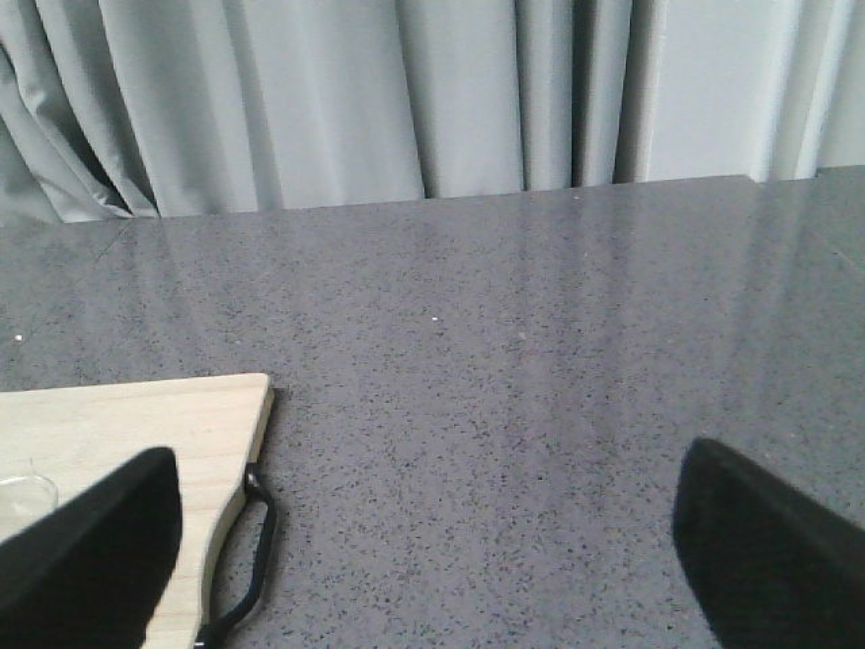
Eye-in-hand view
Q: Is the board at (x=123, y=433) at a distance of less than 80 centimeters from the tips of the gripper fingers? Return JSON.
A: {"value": true}
